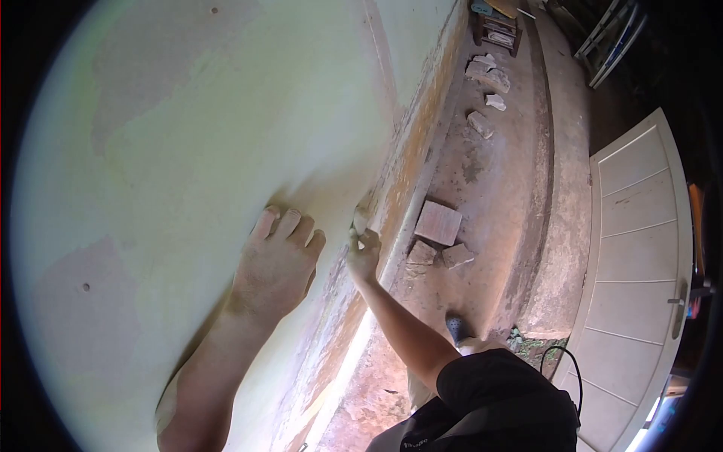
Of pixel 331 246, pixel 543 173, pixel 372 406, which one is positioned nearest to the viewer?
pixel 331 246

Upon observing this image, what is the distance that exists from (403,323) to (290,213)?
0.973 feet

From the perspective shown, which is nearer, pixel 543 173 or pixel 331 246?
pixel 331 246

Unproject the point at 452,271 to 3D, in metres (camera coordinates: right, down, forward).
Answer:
(0.495, 0.220, 1.257)

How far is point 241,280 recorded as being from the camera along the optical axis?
0.214 meters

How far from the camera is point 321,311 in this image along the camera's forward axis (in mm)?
563

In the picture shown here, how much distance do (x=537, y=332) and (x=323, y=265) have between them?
1414 millimetres

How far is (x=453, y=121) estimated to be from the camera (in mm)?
1414

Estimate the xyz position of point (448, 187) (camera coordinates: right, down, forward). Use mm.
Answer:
(511, -284, 1350)

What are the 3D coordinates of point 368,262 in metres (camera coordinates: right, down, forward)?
(0.005, 0.062, 0.495)

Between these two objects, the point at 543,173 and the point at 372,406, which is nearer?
the point at 372,406

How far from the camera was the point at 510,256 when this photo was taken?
1199 millimetres

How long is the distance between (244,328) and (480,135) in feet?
5.479

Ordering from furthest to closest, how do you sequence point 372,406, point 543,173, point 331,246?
point 543,173 → point 372,406 → point 331,246

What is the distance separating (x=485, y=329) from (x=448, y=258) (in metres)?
0.506

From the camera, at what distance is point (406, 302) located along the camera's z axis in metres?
1.252

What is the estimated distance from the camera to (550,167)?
1.242 m

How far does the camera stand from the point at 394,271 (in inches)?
50.91

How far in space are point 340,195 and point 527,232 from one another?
52.88 inches

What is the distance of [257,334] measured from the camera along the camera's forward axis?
8.00 inches

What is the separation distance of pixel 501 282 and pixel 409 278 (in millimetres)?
567

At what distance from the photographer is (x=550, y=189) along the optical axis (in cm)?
120.2
